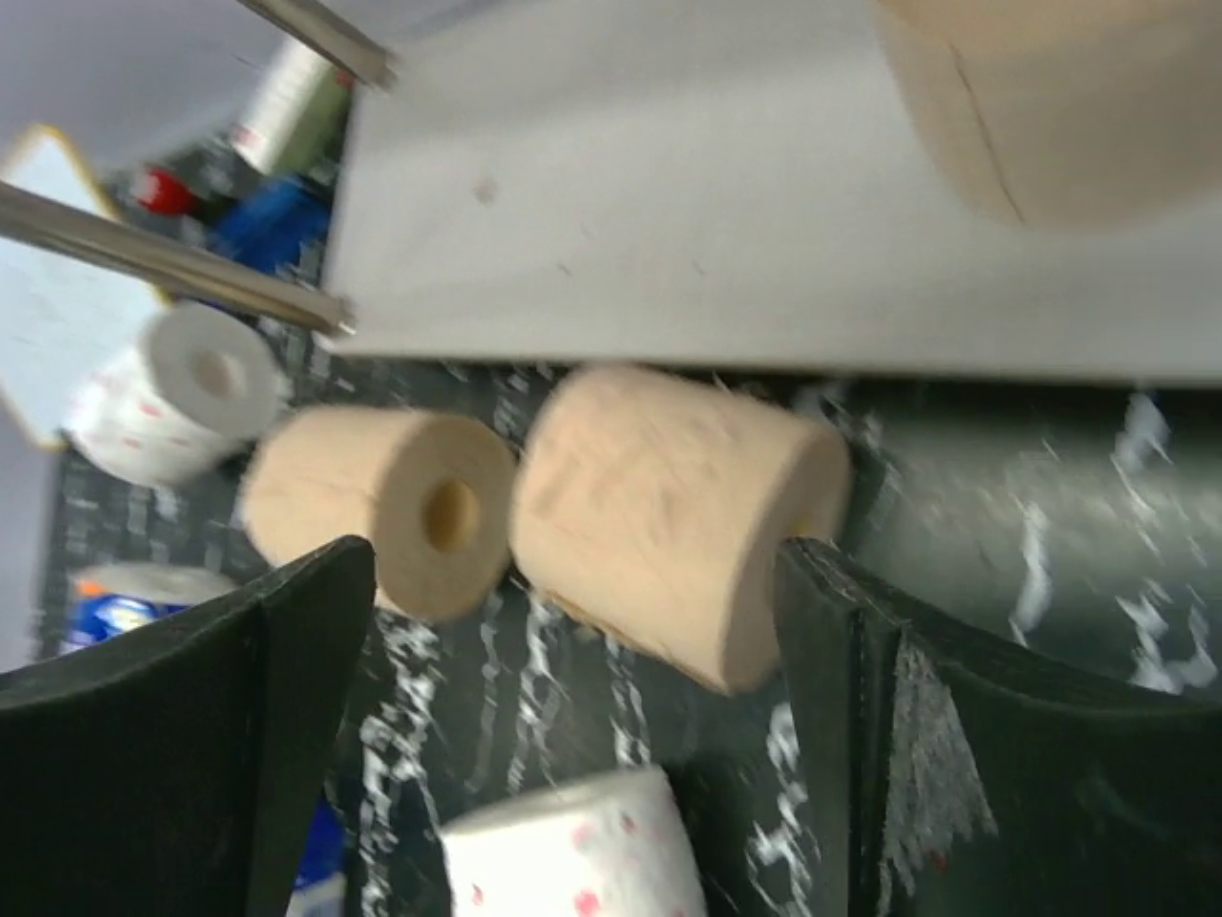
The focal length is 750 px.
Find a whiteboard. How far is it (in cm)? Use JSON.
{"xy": [69, 314], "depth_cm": 66.3}
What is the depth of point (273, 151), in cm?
58.3
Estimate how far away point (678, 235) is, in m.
0.333
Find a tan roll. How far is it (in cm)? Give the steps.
Pixel: (663, 486)
Edge pixels: (613, 634), (725, 393)
Size in pixels = √((725 − 613)² + (634 − 393)²) = 266 px
Physical size ≈ 10.9 cm
Depth = focal length × physical size / size in pixels = 750 × 10.9 / 266 = 30.7 cm
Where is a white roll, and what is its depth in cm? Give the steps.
Pixel: (193, 390)
Edge pixels: (103, 469), (257, 333)
Size in pixels = √((257 − 103)² + (469 − 333)²) = 205 px
Physical size ≈ 15.3 cm
Depth = focal length × physical size / size in pixels = 750 × 15.3 / 205 = 56.0 cm
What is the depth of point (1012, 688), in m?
0.071
